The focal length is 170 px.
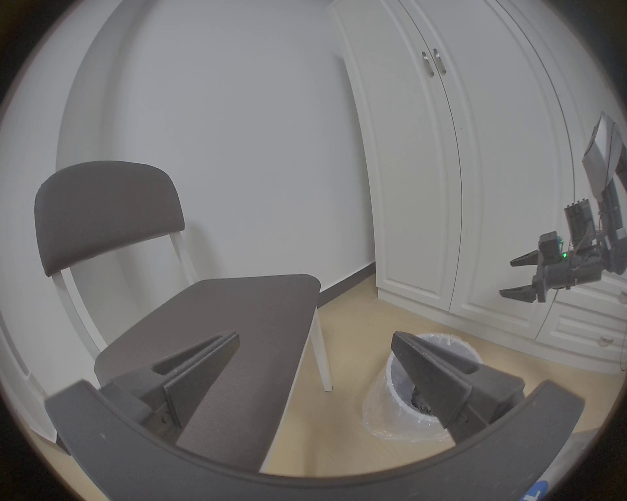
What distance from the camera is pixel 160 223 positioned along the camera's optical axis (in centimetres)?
32.8

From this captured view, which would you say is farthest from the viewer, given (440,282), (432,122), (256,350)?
(440,282)

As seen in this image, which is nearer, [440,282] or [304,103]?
[440,282]

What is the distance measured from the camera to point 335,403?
0.421 meters

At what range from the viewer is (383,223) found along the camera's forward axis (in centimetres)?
75.1

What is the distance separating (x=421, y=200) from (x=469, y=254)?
0.269m

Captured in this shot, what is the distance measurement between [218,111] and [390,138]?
2.297 ft

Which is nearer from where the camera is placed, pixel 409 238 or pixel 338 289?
pixel 409 238

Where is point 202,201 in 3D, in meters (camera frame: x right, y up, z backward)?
(-0.412, 0.182, -0.539)

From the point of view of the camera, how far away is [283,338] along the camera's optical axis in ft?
0.643

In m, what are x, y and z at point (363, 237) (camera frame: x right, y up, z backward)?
(0.324, 0.084, -1.079)

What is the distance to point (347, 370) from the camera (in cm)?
53.8

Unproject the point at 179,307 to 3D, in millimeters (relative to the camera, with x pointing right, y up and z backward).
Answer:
(-286, -121, -289)

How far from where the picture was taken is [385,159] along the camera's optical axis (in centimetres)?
63.2

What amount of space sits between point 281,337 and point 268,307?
0.253 ft

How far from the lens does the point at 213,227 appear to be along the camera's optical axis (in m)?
0.578

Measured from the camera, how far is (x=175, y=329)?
8.68 inches

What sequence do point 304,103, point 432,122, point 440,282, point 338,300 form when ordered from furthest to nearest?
point 338,300 > point 304,103 > point 440,282 > point 432,122

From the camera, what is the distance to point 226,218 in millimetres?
603

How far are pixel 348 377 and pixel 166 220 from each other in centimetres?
75.3

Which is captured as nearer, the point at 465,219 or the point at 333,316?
the point at 465,219

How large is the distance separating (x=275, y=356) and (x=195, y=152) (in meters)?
0.695

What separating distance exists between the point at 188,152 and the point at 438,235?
3.217 feet
